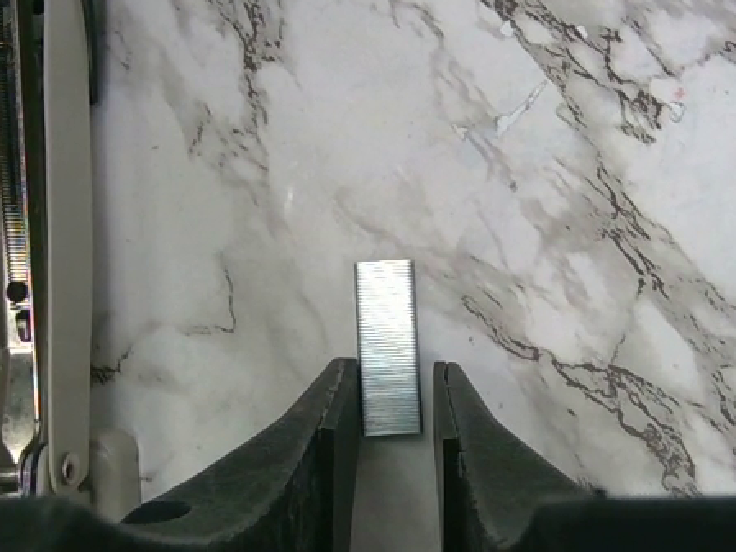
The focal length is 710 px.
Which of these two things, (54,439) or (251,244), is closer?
(54,439)

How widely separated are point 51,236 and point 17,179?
1.4cm

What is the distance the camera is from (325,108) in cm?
16.5

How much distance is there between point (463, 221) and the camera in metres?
0.159

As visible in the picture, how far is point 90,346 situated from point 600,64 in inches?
5.18

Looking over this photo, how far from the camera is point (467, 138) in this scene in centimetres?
16.2

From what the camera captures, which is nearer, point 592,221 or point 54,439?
point 54,439

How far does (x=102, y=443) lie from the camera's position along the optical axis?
149mm

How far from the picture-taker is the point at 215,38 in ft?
0.556

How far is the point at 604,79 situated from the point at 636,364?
6.6 cm

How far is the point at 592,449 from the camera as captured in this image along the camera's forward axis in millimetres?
149

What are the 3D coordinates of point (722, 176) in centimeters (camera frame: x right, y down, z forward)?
(8.1, -2.3, 15.7)

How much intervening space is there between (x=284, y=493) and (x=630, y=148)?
118 mm

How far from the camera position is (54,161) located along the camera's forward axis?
0.475 feet

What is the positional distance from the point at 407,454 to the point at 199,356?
0.050 metres

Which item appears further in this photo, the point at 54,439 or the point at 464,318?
the point at 464,318

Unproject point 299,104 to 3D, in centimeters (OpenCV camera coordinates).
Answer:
(-1.5, -3.9, 16.6)

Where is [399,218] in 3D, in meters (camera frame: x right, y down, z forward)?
(0.007, -0.013, 0.160)

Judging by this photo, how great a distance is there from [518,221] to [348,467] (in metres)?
0.069

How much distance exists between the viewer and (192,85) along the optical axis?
6.62 inches

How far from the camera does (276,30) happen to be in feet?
0.555
